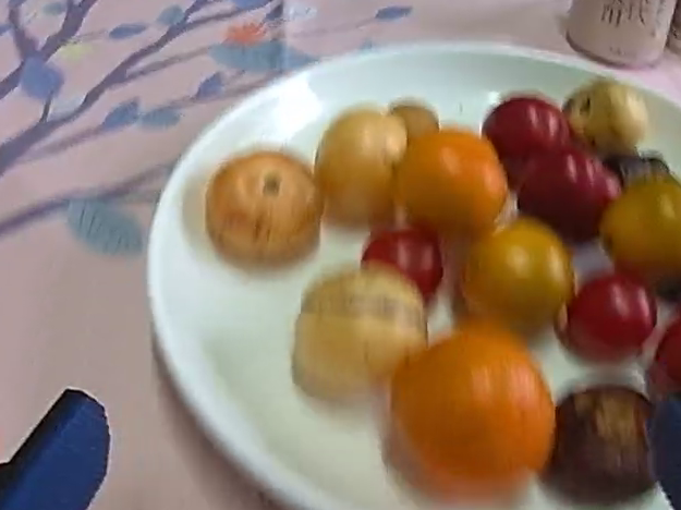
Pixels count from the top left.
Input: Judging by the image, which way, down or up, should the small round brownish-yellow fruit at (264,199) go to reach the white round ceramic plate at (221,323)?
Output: Down.
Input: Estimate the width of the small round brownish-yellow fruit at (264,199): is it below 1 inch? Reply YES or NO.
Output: NO.
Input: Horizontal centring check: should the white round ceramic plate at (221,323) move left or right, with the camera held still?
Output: Right.
